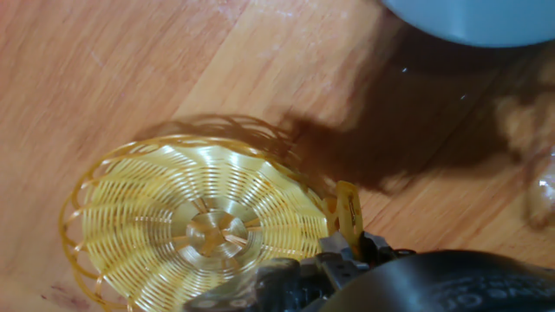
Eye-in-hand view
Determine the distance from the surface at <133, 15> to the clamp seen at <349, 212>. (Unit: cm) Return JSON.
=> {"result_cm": 19.6}
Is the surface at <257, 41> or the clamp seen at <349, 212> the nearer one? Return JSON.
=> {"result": "clamp seen at <349, 212>"}
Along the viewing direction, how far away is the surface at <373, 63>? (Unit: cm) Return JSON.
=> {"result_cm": 26.7}
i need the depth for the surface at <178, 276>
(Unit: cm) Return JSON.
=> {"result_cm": 34.5}
